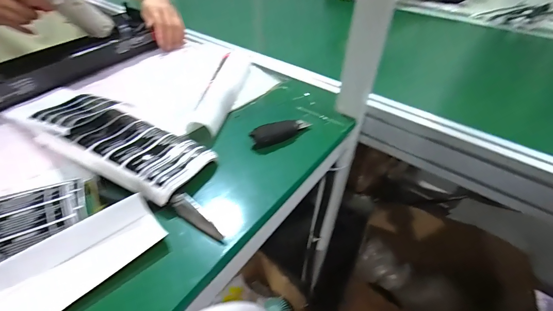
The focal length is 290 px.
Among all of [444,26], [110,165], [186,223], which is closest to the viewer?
[186,223]

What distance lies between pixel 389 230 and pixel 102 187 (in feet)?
2.88

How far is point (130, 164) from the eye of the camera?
33.3 cm

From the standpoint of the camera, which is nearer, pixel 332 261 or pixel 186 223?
pixel 186 223

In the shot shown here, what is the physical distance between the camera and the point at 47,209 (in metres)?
0.29

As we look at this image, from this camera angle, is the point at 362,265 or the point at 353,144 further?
the point at 362,265

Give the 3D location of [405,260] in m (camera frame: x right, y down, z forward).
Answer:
(0.420, 0.343, 0.949)

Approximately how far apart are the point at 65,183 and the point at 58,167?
0.173 ft

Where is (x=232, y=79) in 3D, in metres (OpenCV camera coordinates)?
(-0.078, -0.137, 0.522)

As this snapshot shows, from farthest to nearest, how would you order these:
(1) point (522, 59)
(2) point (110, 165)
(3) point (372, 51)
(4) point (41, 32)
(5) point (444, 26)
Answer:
(5) point (444, 26) > (1) point (522, 59) > (4) point (41, 32) > (3) point (372, 51) > (2) point (110, 165)

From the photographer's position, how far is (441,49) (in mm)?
979

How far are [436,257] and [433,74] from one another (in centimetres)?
62.9

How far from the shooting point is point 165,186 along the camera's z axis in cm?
31.7

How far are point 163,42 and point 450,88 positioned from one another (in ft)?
3.09

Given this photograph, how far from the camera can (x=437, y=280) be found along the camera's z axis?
89.2 centimetres

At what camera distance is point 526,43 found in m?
0.78

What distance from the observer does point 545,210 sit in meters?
0.41

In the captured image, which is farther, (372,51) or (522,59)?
(522,59)

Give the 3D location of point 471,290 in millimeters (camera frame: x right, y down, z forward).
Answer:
(556, 384, 831)

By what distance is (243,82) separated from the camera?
0.53 m

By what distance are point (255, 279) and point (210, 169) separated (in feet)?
2.57

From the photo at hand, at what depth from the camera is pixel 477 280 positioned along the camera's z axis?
819 mm

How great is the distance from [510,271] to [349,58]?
744 millimetres
